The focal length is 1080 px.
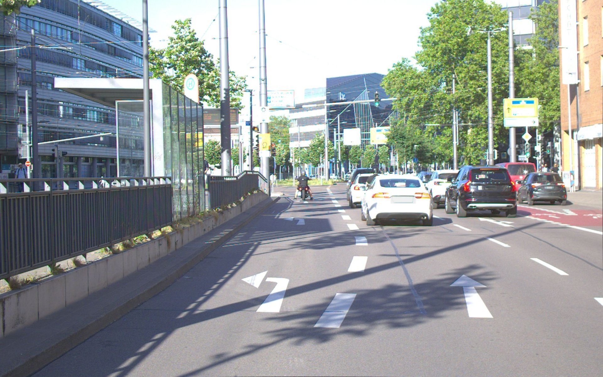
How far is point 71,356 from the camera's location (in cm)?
873

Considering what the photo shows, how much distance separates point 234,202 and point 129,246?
16.5 m

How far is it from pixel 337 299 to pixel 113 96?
10.2m

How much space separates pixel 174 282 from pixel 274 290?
1.29 meters

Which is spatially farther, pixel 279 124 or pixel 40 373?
pixel 279 124

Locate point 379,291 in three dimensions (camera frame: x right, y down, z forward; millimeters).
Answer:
(1032, 1367, 13853)

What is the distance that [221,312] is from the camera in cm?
1178

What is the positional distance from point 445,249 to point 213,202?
5.33m

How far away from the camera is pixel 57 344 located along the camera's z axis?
28.9ft

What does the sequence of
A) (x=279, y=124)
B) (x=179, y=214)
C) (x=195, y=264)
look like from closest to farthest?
(x=195, y=264) < (x=179, y=214) < (x=279, y=124)

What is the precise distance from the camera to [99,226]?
1267 cm

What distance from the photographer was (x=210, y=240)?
21.6m

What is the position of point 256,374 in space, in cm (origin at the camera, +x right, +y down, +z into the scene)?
(-32, 143, 817)

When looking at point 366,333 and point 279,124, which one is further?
point 279,124

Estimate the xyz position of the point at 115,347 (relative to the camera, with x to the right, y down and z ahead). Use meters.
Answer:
(-1.60, 1.41, 9.35)

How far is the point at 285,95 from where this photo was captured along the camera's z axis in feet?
217

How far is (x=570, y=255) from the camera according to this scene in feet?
66.6

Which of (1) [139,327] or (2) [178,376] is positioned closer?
(2) [178,376]

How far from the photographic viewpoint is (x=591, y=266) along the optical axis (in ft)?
58.7

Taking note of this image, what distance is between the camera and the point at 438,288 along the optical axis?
14.3 meters

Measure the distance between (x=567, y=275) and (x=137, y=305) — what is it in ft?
24.1

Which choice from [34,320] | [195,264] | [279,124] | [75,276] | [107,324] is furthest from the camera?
[279,124]

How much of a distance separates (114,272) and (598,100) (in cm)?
5675
